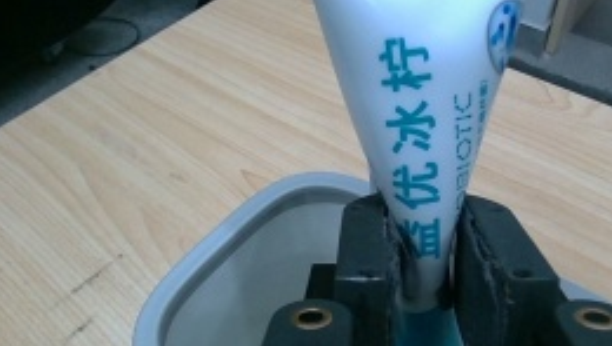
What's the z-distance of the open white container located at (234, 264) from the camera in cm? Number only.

14.9

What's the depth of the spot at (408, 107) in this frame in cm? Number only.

7.7

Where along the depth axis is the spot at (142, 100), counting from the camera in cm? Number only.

37.6

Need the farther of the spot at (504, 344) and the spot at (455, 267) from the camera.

spot at (455, 267)

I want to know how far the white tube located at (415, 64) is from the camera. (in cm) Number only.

7.3

